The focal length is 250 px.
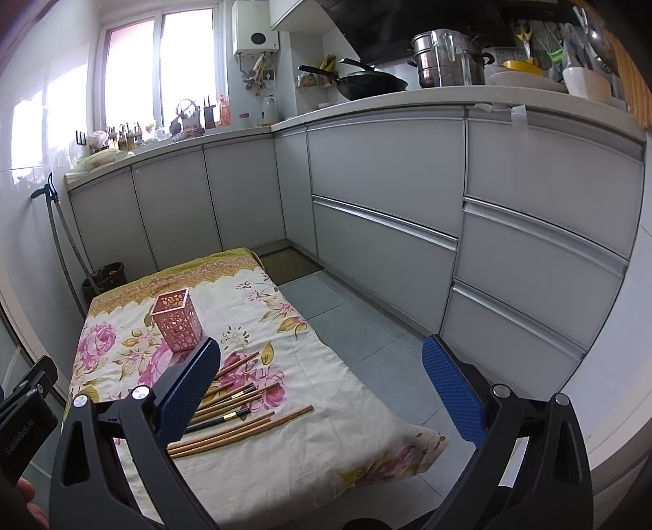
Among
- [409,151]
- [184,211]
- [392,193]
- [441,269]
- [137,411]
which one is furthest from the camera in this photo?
[184,211]

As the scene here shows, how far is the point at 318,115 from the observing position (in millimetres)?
832

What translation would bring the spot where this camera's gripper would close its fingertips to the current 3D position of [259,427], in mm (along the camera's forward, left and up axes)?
(160, 86, -179)

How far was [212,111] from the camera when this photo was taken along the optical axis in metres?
1.44

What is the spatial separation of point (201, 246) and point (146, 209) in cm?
38.5

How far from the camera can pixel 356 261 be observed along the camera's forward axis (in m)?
1.00

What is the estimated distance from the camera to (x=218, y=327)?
500mm

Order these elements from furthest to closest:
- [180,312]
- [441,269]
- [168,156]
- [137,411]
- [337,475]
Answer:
[168,156] → [441,269] → [180,312] → [337,475] → [137,411]

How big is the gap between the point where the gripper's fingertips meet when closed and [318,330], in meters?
0.83

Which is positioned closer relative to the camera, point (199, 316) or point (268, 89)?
point (199, 316)

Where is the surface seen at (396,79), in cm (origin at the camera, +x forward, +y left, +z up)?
(81.1, -32.1, 81.2)

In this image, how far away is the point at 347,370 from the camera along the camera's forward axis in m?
0.38

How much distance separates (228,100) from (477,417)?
6.748 feet

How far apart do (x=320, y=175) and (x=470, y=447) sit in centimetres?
109.4

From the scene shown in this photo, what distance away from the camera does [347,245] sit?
1.01 metres

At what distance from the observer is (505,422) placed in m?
0.05

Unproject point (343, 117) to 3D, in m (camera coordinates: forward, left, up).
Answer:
(0.754, -0.076, 0.527)

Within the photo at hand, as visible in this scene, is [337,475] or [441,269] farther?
[441,269]

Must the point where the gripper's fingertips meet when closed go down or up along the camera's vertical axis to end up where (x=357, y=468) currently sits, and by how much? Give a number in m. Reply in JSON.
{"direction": "down", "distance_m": 0.208}

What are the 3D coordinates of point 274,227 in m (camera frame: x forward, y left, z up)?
(1.503, 0.287, 0.260)

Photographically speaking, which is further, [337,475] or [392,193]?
[392,193]

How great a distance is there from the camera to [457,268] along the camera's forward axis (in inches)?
23.12

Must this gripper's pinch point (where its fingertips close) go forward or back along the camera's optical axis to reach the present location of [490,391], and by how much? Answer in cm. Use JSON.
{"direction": "back", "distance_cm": 6.5}

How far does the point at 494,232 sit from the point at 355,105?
550 millimetres

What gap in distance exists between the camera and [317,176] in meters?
1.03

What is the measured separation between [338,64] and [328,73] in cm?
81.2

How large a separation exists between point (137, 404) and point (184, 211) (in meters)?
1.34
